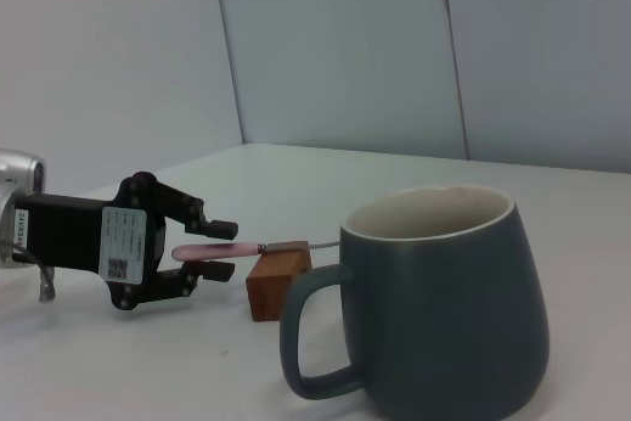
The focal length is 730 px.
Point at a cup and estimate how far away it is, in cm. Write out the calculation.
Position in the image: (435, 274)
Edges: (286, 302), (542, 302)
Apparent span = 542 − 286 = 256 px
Physical span ≈ 11.8 cm
Depth = focal length × physical span ÷ apparent span = 730 × 11.8 ÷ 256 = 33.6 cm
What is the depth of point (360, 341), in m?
0.34
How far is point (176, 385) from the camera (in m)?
0.42
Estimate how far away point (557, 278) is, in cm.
47.0
